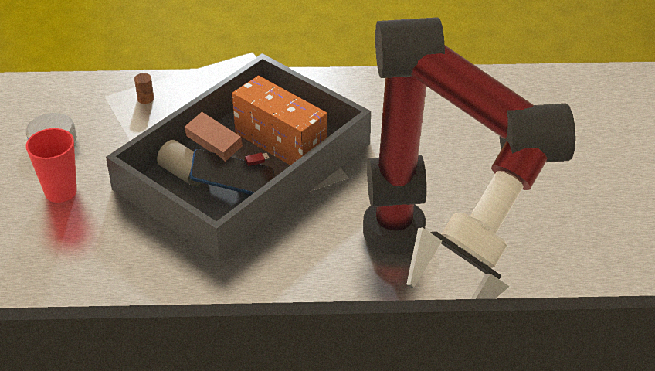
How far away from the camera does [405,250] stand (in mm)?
1800

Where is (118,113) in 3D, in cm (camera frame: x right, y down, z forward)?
(-38.5, -13.3, 207.3)

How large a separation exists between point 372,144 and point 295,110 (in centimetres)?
16.6

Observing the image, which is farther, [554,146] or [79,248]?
[79,248]

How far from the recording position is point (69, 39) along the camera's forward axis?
336.6cm

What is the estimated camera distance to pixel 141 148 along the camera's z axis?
1.915 m

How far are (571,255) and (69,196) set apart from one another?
840mm

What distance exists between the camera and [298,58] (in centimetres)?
328.9

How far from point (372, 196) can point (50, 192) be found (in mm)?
553

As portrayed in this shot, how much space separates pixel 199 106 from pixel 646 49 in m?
1.784

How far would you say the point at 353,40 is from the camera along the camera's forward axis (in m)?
3.352

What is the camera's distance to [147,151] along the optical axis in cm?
193.1

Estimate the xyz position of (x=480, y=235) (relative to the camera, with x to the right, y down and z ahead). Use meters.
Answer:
(0.196, 0.064, 1.446)

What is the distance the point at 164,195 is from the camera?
1804mm

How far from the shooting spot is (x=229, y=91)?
6.679 feet

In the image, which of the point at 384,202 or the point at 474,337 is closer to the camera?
the point at 474,337

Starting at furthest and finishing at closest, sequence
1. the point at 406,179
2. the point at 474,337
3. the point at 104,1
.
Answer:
the point at 104,1 > the point at 406,179 > the point at 474,337
